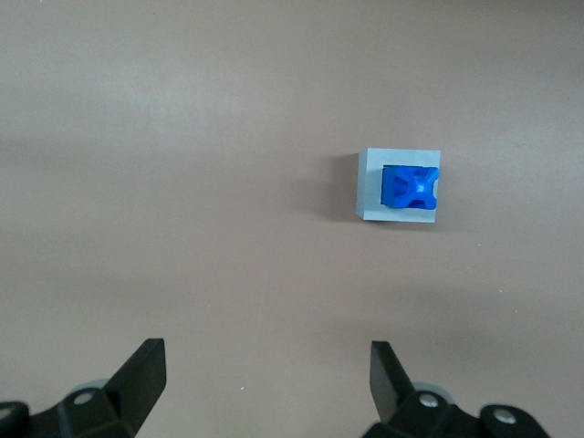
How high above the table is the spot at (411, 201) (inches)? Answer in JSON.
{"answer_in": 5.2}
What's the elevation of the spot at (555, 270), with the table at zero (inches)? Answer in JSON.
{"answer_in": 0.0}
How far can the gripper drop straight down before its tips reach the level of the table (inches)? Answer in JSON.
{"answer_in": 14.8}
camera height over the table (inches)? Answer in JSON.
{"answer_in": 20.6}
